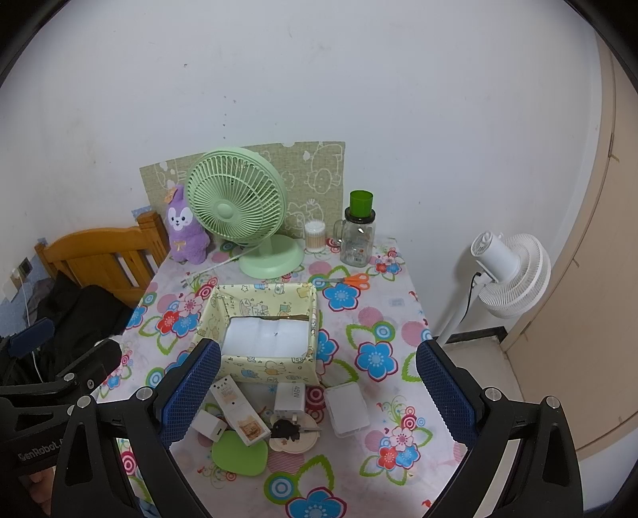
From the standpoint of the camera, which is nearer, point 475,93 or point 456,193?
point 475,93

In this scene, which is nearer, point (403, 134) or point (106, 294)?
point (403, 134)

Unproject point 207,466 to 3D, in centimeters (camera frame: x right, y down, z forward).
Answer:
(-17.7, 31.4, 27.5)

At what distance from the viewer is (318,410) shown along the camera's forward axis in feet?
1.196

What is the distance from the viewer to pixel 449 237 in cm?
74.9

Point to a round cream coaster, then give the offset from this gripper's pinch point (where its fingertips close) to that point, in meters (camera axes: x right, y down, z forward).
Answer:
(292, 445), offset (-0.040, 0.230, 0.181)

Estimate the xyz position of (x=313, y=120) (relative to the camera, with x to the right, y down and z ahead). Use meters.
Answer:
(-0.009, -0.373, 0.517)

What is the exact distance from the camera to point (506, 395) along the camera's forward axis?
36.95 inches

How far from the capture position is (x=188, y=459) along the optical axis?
278 mm

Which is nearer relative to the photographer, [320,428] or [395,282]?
[320,428]

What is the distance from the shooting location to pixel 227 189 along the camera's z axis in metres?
0.402

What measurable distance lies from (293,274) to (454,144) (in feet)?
1.902

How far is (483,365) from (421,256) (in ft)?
2.950

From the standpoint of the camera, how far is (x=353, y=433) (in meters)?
0.313

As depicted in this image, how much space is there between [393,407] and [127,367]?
55.7 centimetres

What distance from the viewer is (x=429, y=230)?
73.3cm

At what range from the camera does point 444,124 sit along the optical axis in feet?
1.657

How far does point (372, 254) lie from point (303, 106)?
435mm
